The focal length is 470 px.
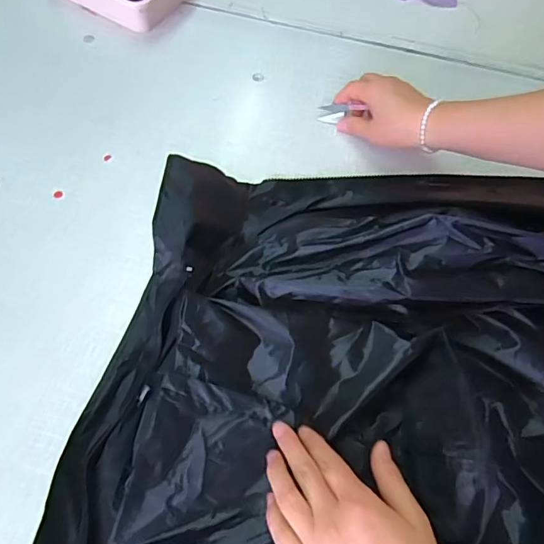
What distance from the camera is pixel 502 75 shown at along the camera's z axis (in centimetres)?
61.9

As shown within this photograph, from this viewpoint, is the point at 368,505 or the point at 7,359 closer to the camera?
the point at 368,505

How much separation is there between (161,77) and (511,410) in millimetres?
517

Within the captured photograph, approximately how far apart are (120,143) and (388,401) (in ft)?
1.262

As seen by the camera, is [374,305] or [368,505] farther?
[374,305]

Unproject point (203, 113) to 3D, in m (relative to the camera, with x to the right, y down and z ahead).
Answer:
(-0.080, -0.185, 0.550)

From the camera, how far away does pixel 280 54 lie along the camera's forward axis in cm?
60.4

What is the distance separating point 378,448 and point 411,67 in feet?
1.649

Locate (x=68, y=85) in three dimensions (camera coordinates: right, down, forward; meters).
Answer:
(-0.240, -0.218, 0.552)

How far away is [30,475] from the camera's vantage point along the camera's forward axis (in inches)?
14.09

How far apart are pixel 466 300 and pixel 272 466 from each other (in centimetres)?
21.1

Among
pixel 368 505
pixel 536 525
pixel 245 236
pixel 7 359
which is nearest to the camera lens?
pixel 368 505

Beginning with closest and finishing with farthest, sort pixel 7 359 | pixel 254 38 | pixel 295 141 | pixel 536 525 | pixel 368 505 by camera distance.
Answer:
pixel 368 505
pixel 536 525
pixel 7 359
pixel 295 141
pixel 254 38

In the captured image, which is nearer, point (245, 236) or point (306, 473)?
point (306, 473)

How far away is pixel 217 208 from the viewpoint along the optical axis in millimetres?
464

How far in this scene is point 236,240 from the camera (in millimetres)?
457

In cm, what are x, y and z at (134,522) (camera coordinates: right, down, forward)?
(-9.6, 17.3, 32.0)

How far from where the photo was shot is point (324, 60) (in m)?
0.604

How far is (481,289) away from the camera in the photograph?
1.320 ft

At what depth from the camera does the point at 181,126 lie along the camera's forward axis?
53.6 cm

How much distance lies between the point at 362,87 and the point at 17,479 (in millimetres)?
489

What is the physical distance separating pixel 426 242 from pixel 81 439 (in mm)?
330

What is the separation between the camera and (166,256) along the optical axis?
420 millimetres
